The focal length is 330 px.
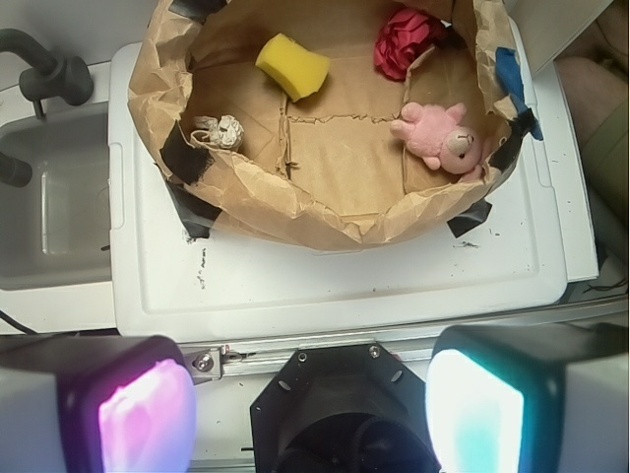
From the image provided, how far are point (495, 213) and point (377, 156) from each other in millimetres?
119

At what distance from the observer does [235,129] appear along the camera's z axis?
0.26 m

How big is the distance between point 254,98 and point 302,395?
264 mm

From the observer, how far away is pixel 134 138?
0.31 meters

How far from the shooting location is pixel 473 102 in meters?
0.28

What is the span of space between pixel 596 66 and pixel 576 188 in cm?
33.5

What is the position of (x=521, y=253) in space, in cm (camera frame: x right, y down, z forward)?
(20.0, 1.1, 28.3)

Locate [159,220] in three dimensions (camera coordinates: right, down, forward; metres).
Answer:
(-0.129, -0.020, 0.297)

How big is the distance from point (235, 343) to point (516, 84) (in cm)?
28.1

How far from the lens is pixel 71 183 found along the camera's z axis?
0.34m

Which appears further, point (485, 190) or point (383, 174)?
point (383, 174)

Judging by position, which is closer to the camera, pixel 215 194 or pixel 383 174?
pixel 215 194

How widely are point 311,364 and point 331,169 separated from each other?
0.556ft

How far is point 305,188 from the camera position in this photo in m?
0.29

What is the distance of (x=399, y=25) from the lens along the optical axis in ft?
0.85

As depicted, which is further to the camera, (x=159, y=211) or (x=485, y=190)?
(x=159, y=211)

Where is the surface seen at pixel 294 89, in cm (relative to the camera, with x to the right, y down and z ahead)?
(-0.4, -12.9, 27.3)

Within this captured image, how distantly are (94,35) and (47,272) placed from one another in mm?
242

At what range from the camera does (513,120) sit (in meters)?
0.17

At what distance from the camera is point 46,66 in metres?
0.28

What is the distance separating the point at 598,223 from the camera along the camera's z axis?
509 mm
